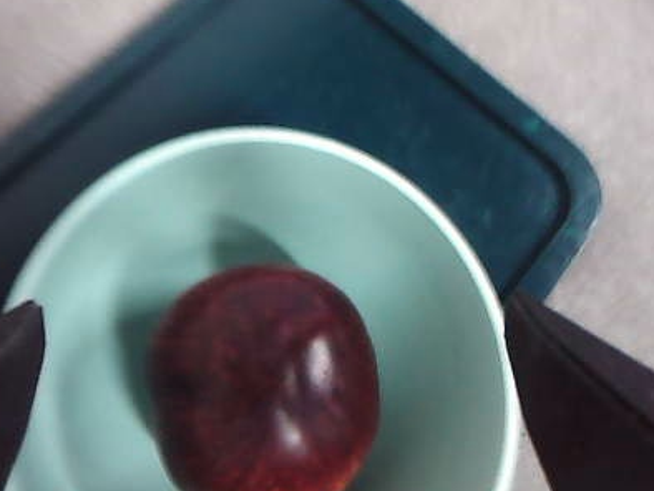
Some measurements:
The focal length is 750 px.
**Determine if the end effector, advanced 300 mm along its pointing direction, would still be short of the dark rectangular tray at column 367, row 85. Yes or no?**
no

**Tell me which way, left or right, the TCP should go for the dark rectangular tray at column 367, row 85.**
Hmm, right.

